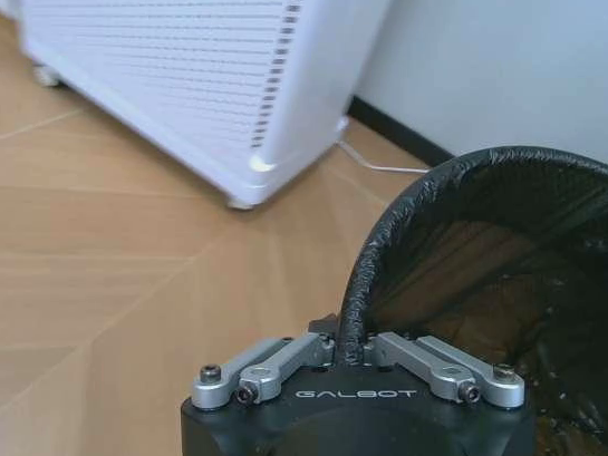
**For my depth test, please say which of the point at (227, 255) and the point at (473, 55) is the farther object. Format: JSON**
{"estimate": "point at (473, 55)"}

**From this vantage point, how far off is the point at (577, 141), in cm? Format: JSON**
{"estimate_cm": 87.2}

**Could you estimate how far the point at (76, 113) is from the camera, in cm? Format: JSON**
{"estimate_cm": 86.8}

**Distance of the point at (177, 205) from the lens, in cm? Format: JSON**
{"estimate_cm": 78.0}

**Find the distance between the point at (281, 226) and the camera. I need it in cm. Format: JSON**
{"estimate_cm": 82.5}

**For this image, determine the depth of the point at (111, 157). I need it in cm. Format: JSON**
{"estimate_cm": 81.2}

